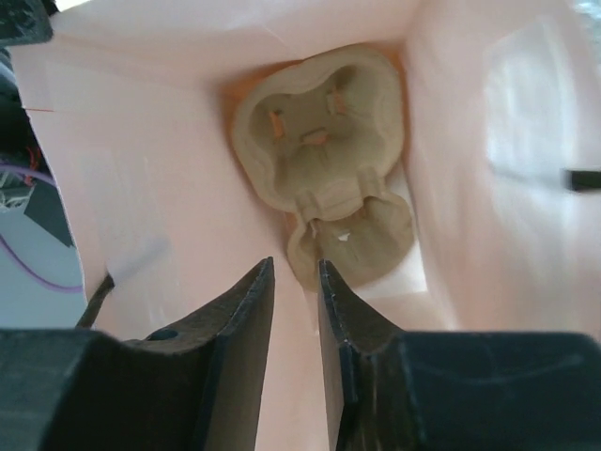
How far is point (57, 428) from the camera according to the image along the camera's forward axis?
3.0cm

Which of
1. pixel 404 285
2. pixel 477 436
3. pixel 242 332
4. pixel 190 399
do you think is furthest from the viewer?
pixel 404 285

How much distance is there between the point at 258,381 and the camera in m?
0.12

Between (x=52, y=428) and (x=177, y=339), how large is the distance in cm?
4.4

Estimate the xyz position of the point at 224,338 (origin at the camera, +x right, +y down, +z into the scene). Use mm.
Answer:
(-17, 23, 74)

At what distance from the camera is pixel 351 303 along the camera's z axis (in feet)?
0.33

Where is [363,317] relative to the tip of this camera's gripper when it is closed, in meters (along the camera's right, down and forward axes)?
(0.019, 0.004, -0.060)

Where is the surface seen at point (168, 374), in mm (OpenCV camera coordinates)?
(-18, 19, 47)

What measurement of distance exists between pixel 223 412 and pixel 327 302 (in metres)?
0.04

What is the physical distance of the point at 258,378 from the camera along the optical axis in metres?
0.12

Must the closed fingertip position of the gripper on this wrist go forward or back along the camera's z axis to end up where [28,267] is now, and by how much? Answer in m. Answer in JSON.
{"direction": "forward", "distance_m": 0.286}

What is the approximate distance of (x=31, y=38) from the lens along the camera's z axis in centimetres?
8.8

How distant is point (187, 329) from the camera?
0.08 m

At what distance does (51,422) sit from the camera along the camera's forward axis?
30 mm

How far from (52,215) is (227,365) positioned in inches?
17.19

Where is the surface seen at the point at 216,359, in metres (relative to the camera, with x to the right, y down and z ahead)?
(-0.016, 0.024, 0.066)

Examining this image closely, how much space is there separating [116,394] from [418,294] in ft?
1.15

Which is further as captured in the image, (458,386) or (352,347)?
(352,347)

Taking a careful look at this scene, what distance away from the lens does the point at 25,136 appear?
38.0 centimetres

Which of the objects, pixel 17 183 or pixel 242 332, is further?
pixel 17 183

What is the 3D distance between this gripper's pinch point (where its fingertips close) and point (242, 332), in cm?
6.2

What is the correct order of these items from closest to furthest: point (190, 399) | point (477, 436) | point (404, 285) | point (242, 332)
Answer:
point (477, 436)
point (190, 399)
point (242, 332)
point (404, 285)

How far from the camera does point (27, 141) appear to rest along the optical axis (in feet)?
1.26

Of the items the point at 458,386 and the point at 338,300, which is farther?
the point at 338,300

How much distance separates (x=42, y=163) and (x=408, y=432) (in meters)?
0.48

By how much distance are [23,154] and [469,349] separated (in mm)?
479

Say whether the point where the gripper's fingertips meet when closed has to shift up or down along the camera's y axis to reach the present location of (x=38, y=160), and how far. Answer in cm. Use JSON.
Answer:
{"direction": "up", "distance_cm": 8.7}
